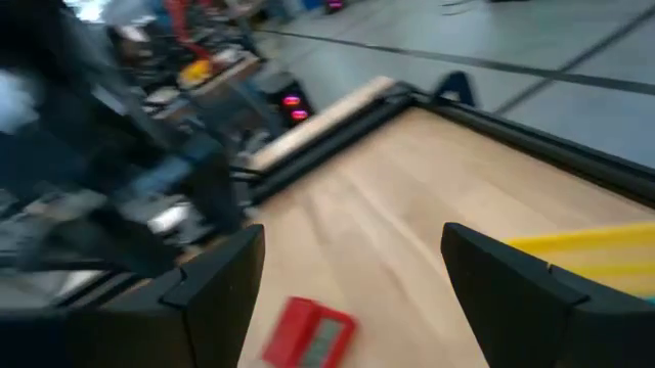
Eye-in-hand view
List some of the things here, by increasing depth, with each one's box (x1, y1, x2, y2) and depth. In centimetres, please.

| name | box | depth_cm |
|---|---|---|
| yellow strip | [506, 223, 655, 254] | 19.1 |
| yellow object | [506, 223, 655, 297] | 20.0 |
| yellow strip | [566, 263, 655, 278] | 21.0 |
| red block | [262, 297, 356, 368] | 29.1 |

